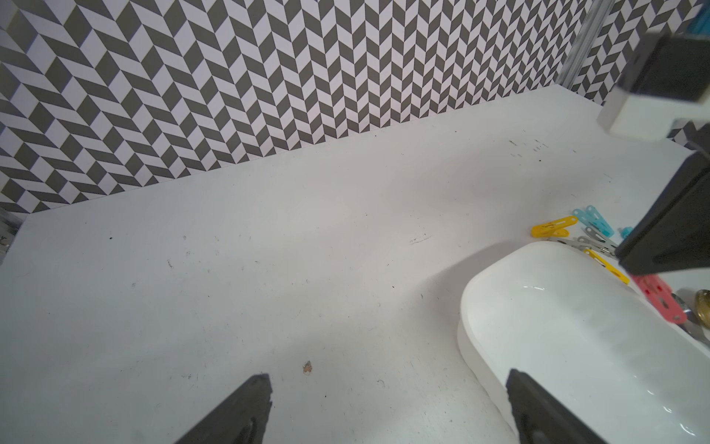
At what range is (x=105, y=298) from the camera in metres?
0.295

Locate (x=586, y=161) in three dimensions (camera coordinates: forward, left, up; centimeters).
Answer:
(47.1, -40.4, 13.2)

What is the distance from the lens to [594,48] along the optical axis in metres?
0.633

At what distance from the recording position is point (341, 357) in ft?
0.845

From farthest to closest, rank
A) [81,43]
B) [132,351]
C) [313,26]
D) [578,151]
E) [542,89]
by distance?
[542,89] → [578,151] → [313,26] → [81,43] → [132,351]

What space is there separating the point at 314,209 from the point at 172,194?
23.9cm

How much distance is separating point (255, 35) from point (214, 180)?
22.0 centimetres

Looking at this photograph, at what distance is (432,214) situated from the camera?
38.1cm

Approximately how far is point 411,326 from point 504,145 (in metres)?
0.411

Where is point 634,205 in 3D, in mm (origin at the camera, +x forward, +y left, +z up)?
(399, -420, 45)

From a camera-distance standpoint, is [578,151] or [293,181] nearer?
[293,181]

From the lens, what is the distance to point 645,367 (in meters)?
0.236

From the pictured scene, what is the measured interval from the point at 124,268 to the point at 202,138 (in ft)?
0.709

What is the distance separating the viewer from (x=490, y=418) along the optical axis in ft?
0.744

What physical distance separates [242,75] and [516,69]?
63.1cm

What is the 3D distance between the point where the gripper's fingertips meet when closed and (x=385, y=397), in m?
0.171

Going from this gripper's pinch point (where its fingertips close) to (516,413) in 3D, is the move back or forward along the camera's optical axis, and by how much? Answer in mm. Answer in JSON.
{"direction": "back", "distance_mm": 17}

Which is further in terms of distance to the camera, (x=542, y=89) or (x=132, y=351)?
(x=542, y=89)

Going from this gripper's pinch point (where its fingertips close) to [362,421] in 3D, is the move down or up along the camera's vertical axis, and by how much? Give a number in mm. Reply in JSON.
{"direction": "down", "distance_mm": 108}

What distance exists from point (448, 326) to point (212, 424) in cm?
24.9

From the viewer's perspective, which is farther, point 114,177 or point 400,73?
point 400,73

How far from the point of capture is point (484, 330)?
10.80 inches

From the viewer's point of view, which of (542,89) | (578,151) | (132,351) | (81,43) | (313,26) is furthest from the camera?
(542,89)

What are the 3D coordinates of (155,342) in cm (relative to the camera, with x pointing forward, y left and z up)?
(26.4, 23.2, -10.8)

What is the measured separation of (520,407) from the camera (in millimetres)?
76

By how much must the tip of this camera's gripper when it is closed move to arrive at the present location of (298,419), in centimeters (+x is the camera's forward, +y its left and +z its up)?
(13.1, 6.9, -10.7)

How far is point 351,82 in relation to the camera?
472 millimetres
